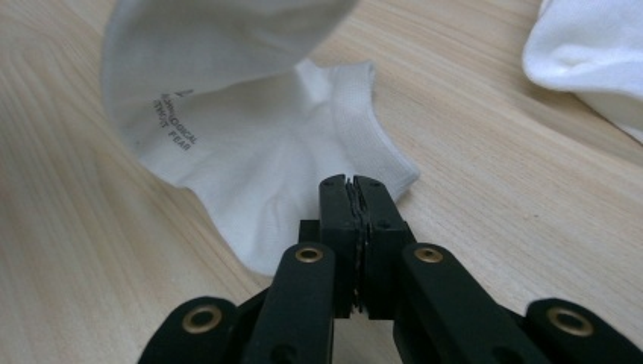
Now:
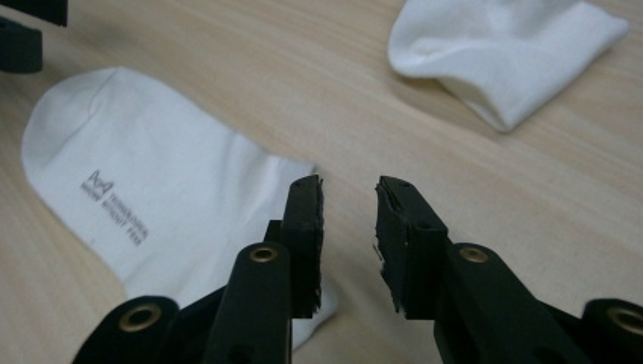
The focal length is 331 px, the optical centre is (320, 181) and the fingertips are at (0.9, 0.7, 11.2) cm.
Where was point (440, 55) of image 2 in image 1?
[589, 67]
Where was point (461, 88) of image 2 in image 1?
[618, 108]
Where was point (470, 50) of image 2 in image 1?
[631, 64]
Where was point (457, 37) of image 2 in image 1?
[611, 47]
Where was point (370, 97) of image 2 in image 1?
[493, 111]
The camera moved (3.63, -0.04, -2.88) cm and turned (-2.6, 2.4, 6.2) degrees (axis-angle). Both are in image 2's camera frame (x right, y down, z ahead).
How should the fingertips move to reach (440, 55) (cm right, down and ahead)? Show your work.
Same point in image 1: (589, 67)
Lens distortion: small
With the camera's turn undone = (589, 67) rotated by (2.6, -2.4, -6.2) degrees = (557, 26)
Shift in x = 557 − 440 = 117 px
Pixels from centre = 557 − 320 = 237 px
Depth = (focal length × move right − pixels from centre × move ahead) / shift = (331 × 3.63 − 237 × (-2.88)) / 117 = (1201.53 − (-682.56)) / 117 = 1884.09 / 117 = 16.1 cm
Right of the camera = (x − centre x) × depth / focal length = (440 − 320) × 16.1 / 331 = 5.8 cm
Down from the camera = (y − centre y) × depth / focal length = (55 − 181) × 16.1 / 331 = -6.1 cm
From the fingertips = (right, down, depth) − fingertips = (5.8, -6.1, 16.1) − (0.9, 0.7, 11.2) = (4.9, -6.8, 4.9) cm
Between the fingers? no
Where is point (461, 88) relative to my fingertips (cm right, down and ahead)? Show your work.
Same point in image 1: (618, 108)
Lens distortion: small
With the camera's turn undone = (618, 108) rotated by (2.6, -2.4, -6.2) degrees = (587, 65)
Shift in x = 587 − 461 = 126 px
Pixels from centre = 587 − 320 = 267 px
Depth = (focal length × move right − pixels from centre × move ahead) / shift = (331 × 3.63 − 267 × (-2.88)) / 126 = (1201.53 − (-768.96)) / 126 = 1970.49 / 126 = 15.6 cm
Right of the camera = (x − centre x) × depth / focal length = (461 − 320) × 15.6 / 331 = 6.6 cm
Down from the camera = (y − centre y) × depth / focal length = (88 − 181) × 15.6 / 331 = -4.4 cm
From the fingertips = (right, down, depth) − fingertips = (6.6, -4.4, 15.6) − (0.9, 0.7, 11.2) = (5.7, -5.1, 4.4) cm
Between the fingers? no
